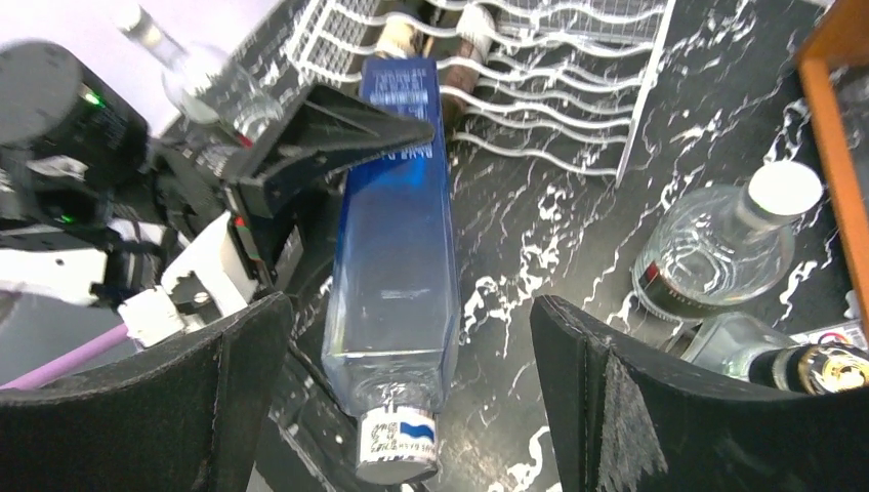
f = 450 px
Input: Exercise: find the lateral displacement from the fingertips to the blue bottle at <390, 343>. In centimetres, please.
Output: 1.1 cm to the left
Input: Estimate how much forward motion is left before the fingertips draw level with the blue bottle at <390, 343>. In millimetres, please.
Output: 10 mm
